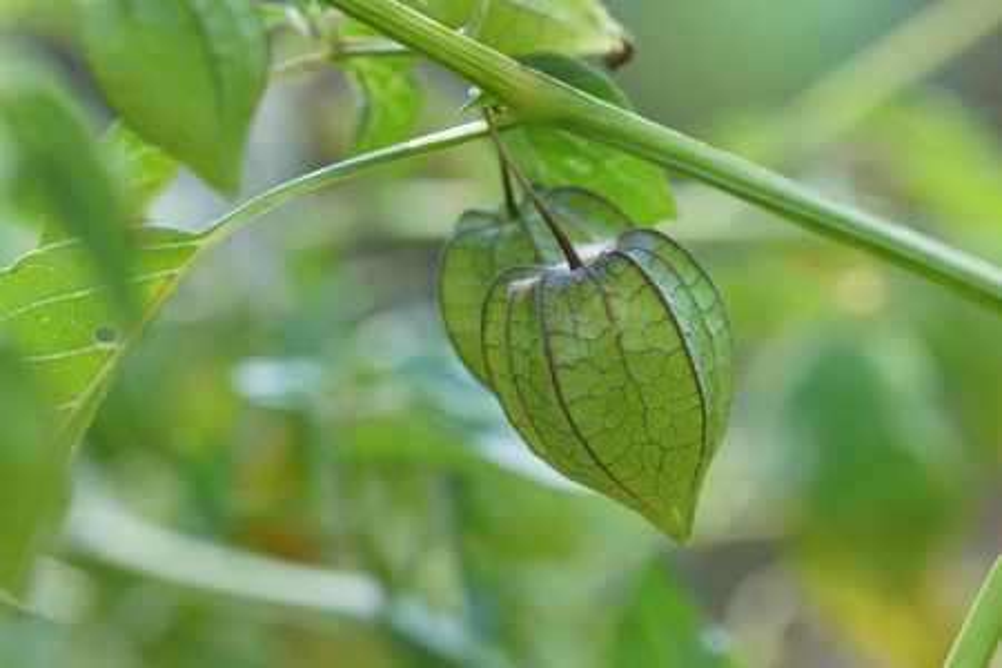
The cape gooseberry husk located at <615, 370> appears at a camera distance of 21.9 centimeters.
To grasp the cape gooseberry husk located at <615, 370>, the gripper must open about 2.4 centimeters.
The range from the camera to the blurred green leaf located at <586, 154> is 24.7 centimeters.
